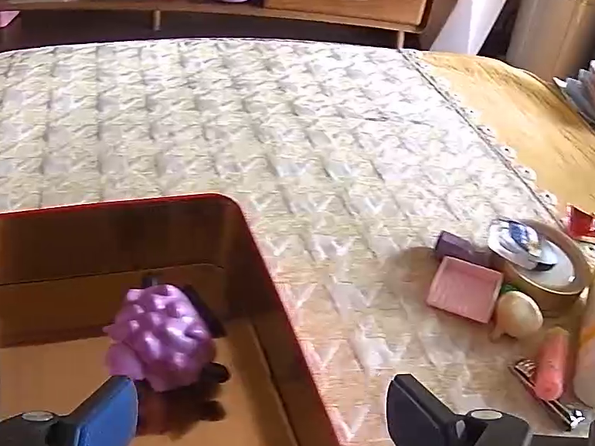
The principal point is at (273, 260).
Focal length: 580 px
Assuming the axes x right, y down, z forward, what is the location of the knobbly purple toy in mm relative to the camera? -44, 41, 253
